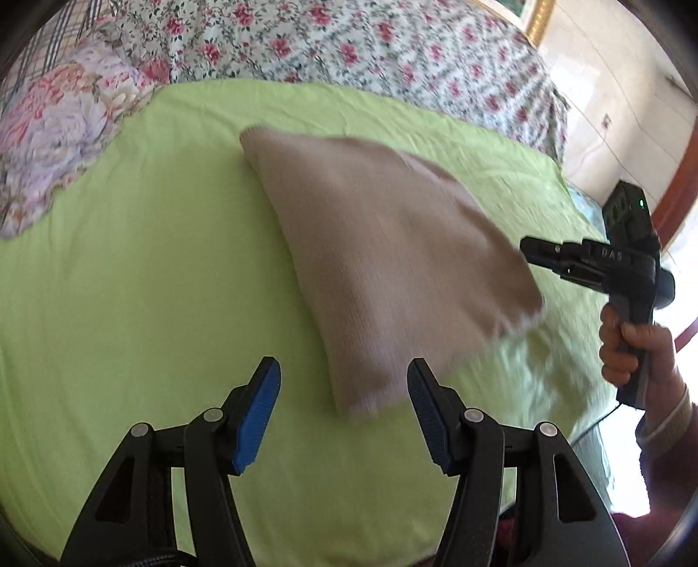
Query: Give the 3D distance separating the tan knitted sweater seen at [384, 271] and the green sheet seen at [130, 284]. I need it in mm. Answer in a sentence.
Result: It's about 214 mm.
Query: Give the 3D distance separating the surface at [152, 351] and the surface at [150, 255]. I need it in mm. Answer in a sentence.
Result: It's about 98 mm.
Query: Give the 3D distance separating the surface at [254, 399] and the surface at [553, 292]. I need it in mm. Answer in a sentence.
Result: It's about 377 mm.
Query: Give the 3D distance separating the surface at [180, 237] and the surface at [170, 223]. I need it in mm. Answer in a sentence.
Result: It's about 27 mm.
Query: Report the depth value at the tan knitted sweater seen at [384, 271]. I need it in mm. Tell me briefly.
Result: Roughly 193 mm from the viewpoint.
